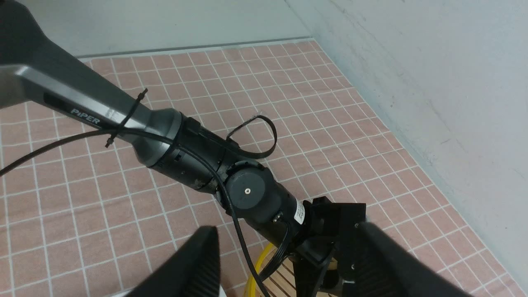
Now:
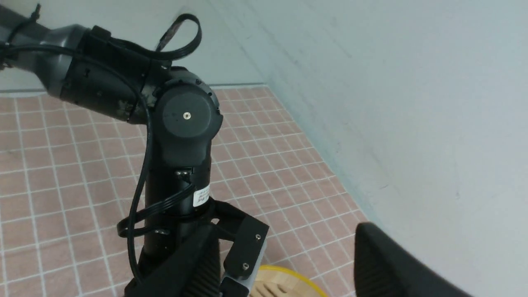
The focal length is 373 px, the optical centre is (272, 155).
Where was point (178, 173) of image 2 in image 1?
moved
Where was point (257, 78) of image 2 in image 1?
[302, 32]
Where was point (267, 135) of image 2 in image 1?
[315, 91]
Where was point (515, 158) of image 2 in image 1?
out of view
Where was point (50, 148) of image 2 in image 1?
hidden
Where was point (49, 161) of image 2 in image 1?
hidden
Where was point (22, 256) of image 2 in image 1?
[86, 216]
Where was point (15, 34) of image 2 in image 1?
moved
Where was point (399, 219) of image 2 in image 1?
[462, 174]
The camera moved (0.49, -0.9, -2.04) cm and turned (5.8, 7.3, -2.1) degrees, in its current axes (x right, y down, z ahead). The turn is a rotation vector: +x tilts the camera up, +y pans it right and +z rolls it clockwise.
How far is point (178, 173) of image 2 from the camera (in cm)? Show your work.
In image 1: it moved, so can't triangulate
Depth ≈ 31.9 cm
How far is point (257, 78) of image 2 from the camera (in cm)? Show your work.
In image 1: (302, 32)
Lens distortion: small
Corrected for the turn = (302, 32) rotated by (-5.8, -7.3, 2.1) degrees = (258, 73)
Shift in y = 73 - 78 = -5 px, too small to triangulate
Depth ≈ 109.8 cm
